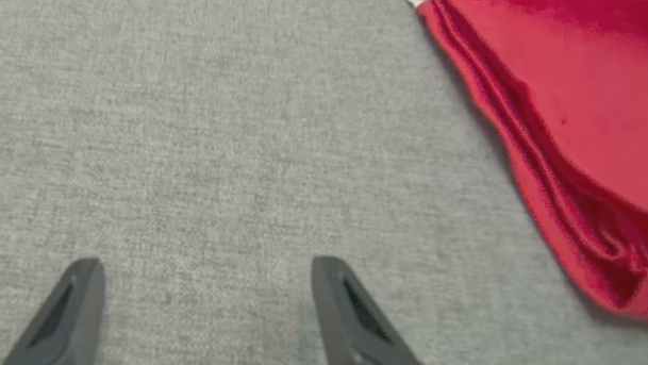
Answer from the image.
So which is further, the spot at pixel 587,227 or the spot at pixel 309,330? Reply in plain English.
Answer:
Looks like the spot at pixel 587,227.
Looking at this photo, what's the depth of the spot at pixel 393,179 (inches)? A rough figure will do. Reply in plain English.
Answer:
6 in.
What's the distance to the spot at pixel 583,345 from the camera position (inches)? A rough figure will do. Reply in plain English.
Answer:
The camera is 5 in from the spot at pixel 583,345.
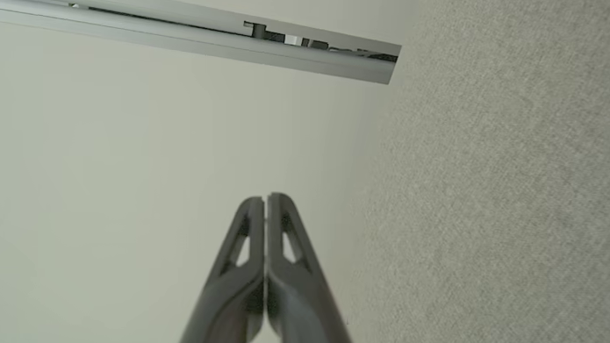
So which is further, the spot at pixel 301,194 or the spot at pixel 585,102? Reply in plain English.
Answer:
Looks like the spot at pixel 301,194.
Looking at this photo, what's the depth of the spot at pixel 487,80 (inches)? A rough figure will do. Reply in plain English.
Answer:
9 in.
What's the distance to the spot at pixel 464,282 from the camera position (inches)? A rough figure will do. Reply in plain English.
Answer:
The camera is 9 in from the spot at pixel 464,282.
